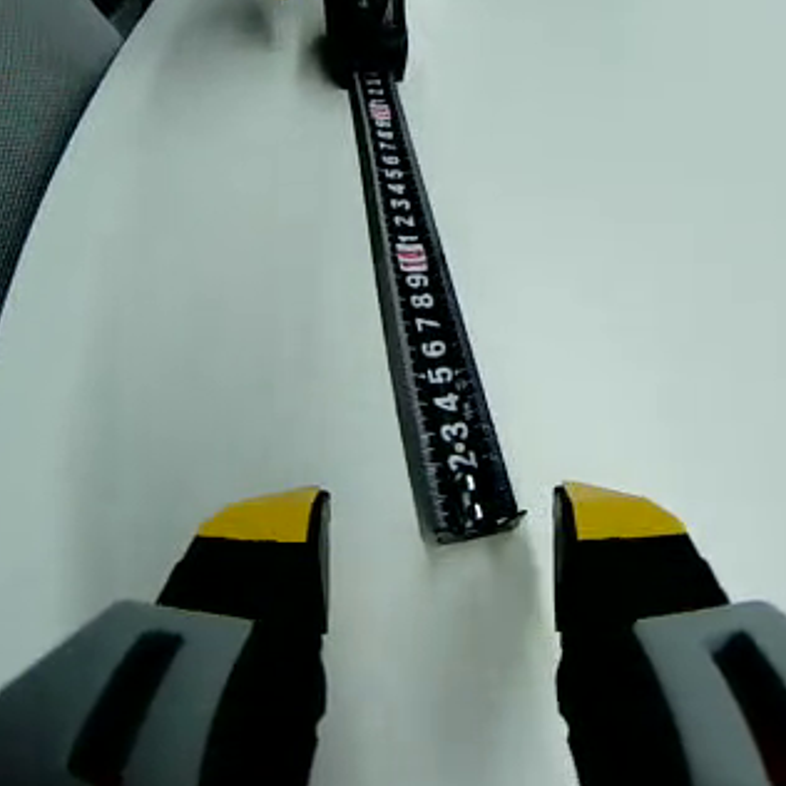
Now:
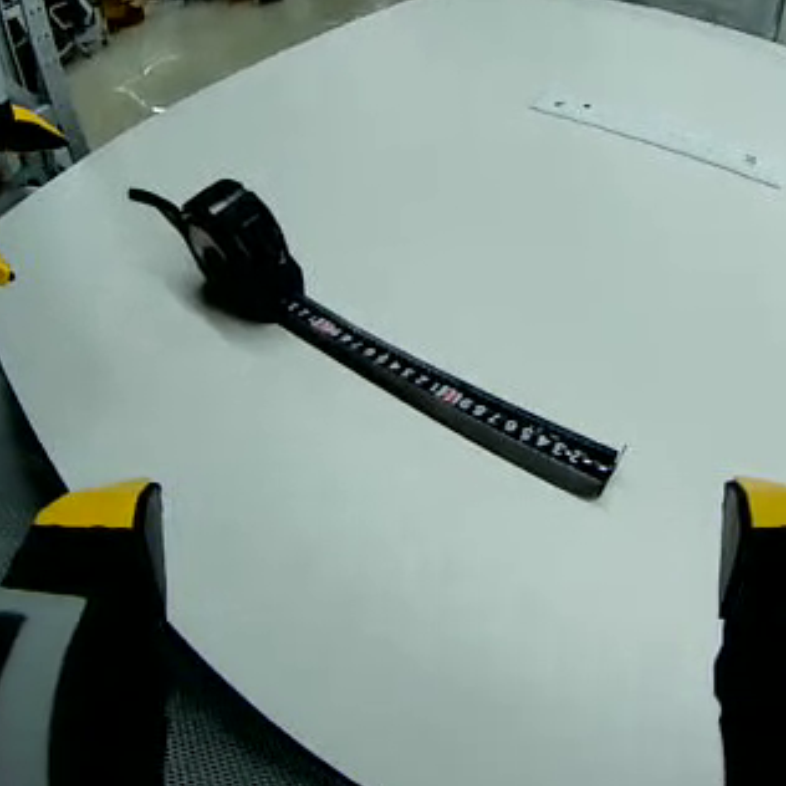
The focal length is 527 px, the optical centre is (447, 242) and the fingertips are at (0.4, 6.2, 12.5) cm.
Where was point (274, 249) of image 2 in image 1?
[382, 4]
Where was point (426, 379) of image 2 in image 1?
[411, 224]
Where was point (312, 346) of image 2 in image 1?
[352, 130]
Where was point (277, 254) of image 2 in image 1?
[383, 11]
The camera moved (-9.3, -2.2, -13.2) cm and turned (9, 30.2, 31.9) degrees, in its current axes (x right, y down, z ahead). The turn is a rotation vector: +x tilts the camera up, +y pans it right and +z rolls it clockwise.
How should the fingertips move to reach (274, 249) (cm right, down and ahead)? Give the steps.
In image 1: (382, 4)
Lens distortion: large, but it mostly cancels out here
Without the rotation = (382, 4) rotated by (-9, -30.2, -31.9) degrees = (-62, 214)
Shift in x = -62 - 274 = -336 px
Pixels from centre = -62 - 447 = -509 px
Depth = (focal length * move right - pixels from centre * move ahead) / shift = (527 * (-9.3) - (-509) * (-13.2)) / (-336) = (-4901.1 - 6718.8) / (-336) = -11619.9 / (-336) = 34.6 cm
Right of the camera ≈ -11.7 cm
Down from the camera ≈ 0.5 cm
From the fingertips = (right, down, depth) - fingertips = (-11.7, 0.5, 34.6) - (0.4, 6.2, 12.5) = (-12.1, -5.7, 22.1) cm
Would closing now pinch that exact spot? no
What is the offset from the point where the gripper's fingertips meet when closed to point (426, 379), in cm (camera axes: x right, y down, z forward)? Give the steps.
In image 1: (411, 224)
Lens distortion: small
Without the rotation = (411, 224) rotated by (-9, -30.2, -31.9) degrees = (125, 424)
Shift in x = 125 - 426 = -301 px
Pixels from centre = 125 - 447 = -322 px
Depth = (focal length * move right - pixels from centre * move ahead) / shift = (527 * (-9.3) - (-322) * (-13.2)) / (-301) = (-4901.1 - 4250.4) / (-301) = -9151.5 / (-301) = 30.4 cm
Right of the camera ≈ -1.2 cm
Down from the camera ≈ 8.1 cm
From the fingertips = (right, down, depth) - fingertips = (-1.2, 8.1, 30.4) - (0.4, 6.2, 12.5) = (-1.6, 1.9, 17.9) cm
Would closing now pinch that exact spot? no
